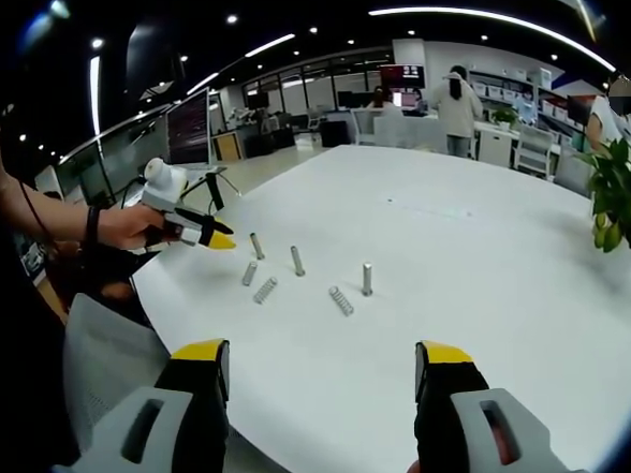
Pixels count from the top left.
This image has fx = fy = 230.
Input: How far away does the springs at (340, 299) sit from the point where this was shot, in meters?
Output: 0.329 meters.
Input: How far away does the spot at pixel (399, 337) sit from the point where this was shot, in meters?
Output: 0.264 meters.
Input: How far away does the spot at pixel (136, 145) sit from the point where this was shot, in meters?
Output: 4.134 meters.
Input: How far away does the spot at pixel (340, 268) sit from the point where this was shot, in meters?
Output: 0.394 meters.
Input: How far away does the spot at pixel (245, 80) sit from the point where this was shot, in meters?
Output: 5.363 meters.
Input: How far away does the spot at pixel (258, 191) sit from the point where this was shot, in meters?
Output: 0.788 meters.
